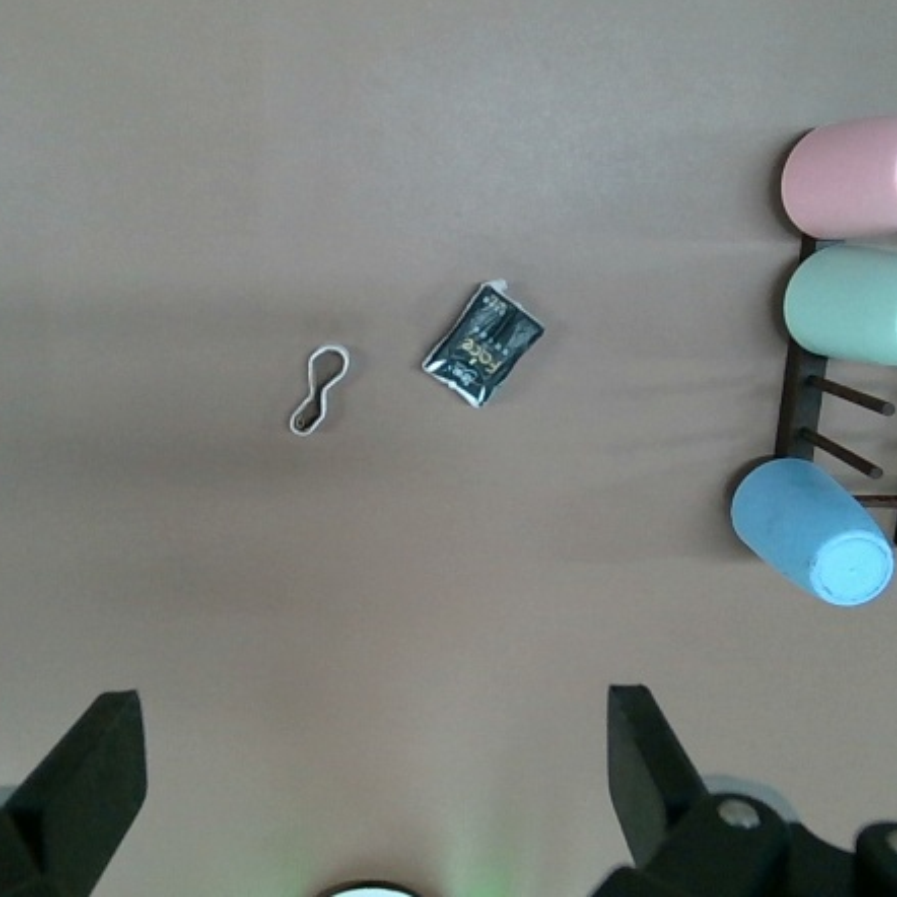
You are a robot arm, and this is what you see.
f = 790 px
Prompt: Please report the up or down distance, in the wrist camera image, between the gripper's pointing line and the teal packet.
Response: up by 7.0 centimetres

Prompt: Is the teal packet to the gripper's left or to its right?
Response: right

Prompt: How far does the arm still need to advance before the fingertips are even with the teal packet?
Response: 39.6 centimetres

